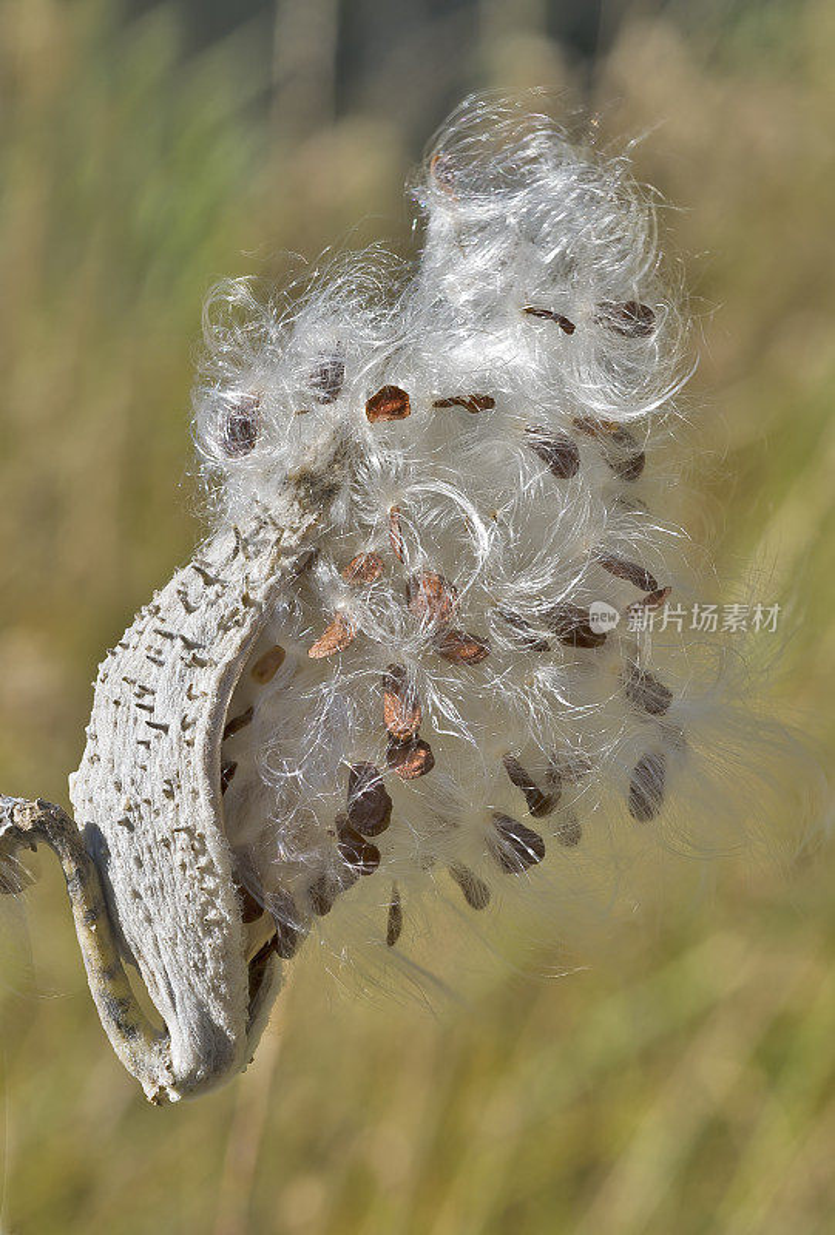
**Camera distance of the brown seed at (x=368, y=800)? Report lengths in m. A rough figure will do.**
0.17 m

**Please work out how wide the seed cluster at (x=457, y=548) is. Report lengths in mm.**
47 mm

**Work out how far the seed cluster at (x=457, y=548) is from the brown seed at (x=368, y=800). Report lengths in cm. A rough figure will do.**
3 cm

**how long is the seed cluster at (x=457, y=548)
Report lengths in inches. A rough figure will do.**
3 in

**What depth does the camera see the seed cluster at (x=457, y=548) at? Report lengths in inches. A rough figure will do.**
7 in

